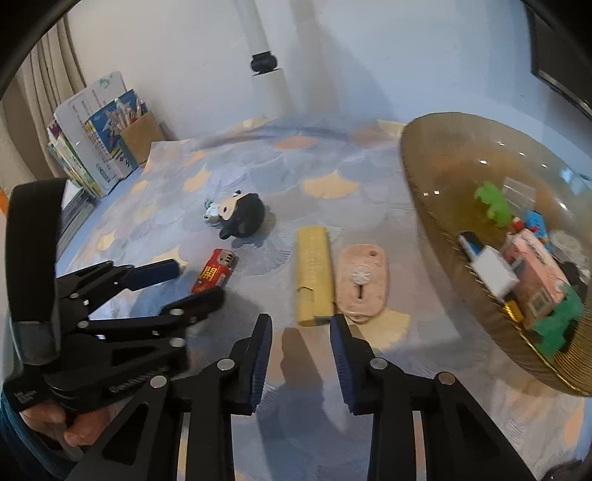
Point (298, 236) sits 176 millimetres from the camera.
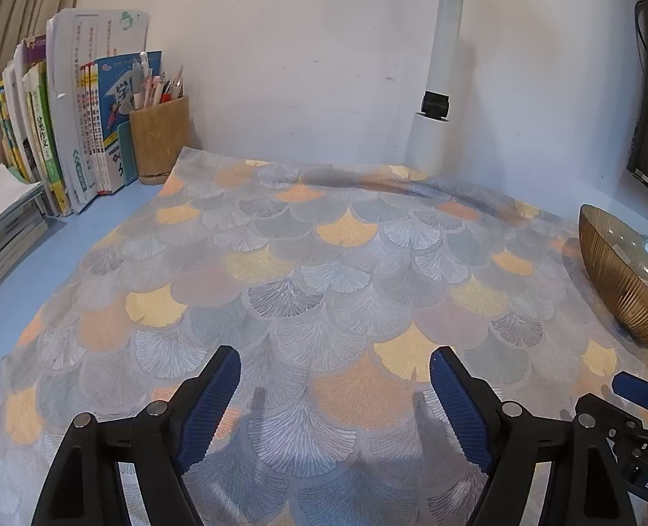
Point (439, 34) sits 228 millimetres from the camera.
